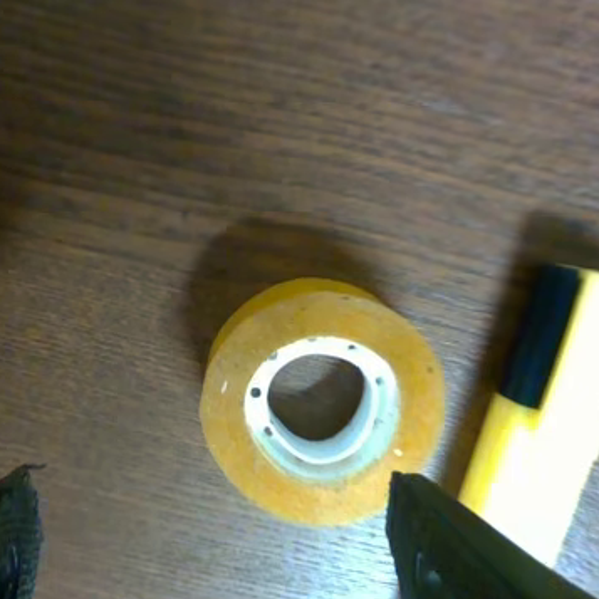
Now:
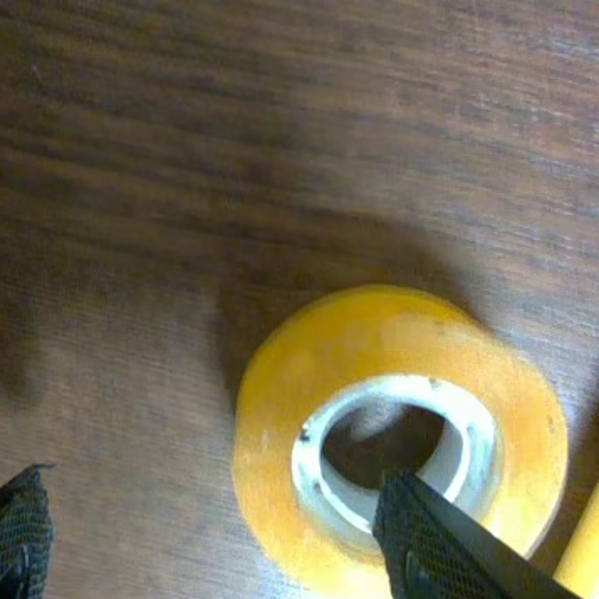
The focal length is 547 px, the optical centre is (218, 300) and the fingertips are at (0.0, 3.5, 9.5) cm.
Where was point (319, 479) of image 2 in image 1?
[268, 425]
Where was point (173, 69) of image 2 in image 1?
[154, 122]
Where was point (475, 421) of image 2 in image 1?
[381, 374]
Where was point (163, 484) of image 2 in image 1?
[148, 441]
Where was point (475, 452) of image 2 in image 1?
[382, 397]
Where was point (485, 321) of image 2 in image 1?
[391, 304]
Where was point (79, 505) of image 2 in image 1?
[79, 457]
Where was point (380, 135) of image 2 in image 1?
[307, 167]
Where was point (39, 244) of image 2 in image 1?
[53, 252]
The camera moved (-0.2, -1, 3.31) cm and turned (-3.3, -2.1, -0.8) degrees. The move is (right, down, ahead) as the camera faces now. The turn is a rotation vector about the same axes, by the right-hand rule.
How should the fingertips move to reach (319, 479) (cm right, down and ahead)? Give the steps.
Same point in image 1: (268, 425)
Lens distortion: small
Corrected for the turn = (268, 425) rotated by (3.3, 2.1, 0.8) degrees = (286, 393)
Shift in y = 393 − 479 = -86 px
Pixels from centre = 393 − 300 = 93 px
Depth = (focal length × move down − pixels from centre × move ahead) ÷ shift = (547 × (-1) − 93 × 3.31) ÷ (-86) = (-547 − 307.83) ÷ (-86) = -854.83 ÷ (-86) = 9.9 cm
Right of the camera = (x − centre x) × depth ÷ focal length = (319 − 218) × 9.9 ÷ 547 = 1.8 cm
Down from the camera = (y − centre y) × depth ÷ focal length = (479 − 300) × 9.9 ÷ 547 = 3.2 cm
From the fingertips = (right, down, depth) − fingertips = (1.8, 3.2, 9.9) − (0.0, 3.5, 9.5) = (1.8, -0.3, 0.4) cm
Would closing now pinch that exact spot? maybe
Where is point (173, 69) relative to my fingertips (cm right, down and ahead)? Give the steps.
Same point in image 1: (154, 122)
Lens distortion: small
Corrected for the turn = (154, 122) rotated by (3.3, 2.1, 0.8) degrees = (176, 86)
Shift in y = 86 − 69 = 17 px
Pixels from centre = 86 − 300 = -214 px
Depth = (focal length × move down − pixels from centre × move ahead) ÷ shift = (547 × (-1) − (-214) × 3.31) ÷ 17 = (-547 − (-708.34)) ÷ 17 = 161.34 ÷ 17 = 9.5 cm
Right of the camera = (x − centre x) × depth ÷ focal length = (173 − 218) × 9.5 ÷ 547 = -0.8 cm
Down from the camera = (y − centre y) × depth ÷ focal length = (69 − 300) × 9.5 ÷ 547 = -4.0 cm
From the fingertips = (right, down, depth) − fingertips = (-0.8, -4.0, 9.5) − (0.0, 3.5, 9.5) = (-0.8, -7.5, 0.0) cm
Would closing now pinch that exact spot? no
